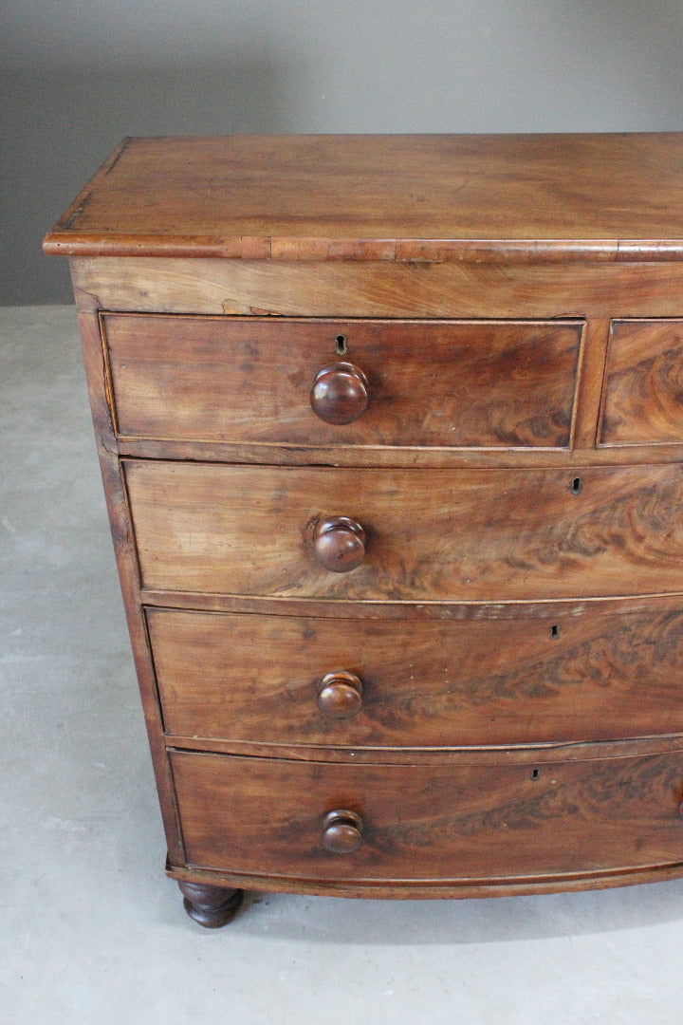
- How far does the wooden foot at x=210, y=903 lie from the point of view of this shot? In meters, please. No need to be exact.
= 2.14
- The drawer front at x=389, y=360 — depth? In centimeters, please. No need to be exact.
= 169
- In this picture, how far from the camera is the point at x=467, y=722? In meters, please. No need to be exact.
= 1.95
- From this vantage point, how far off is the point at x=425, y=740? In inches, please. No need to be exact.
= 77
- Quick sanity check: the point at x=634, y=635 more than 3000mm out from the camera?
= nope
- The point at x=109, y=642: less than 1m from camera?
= nope
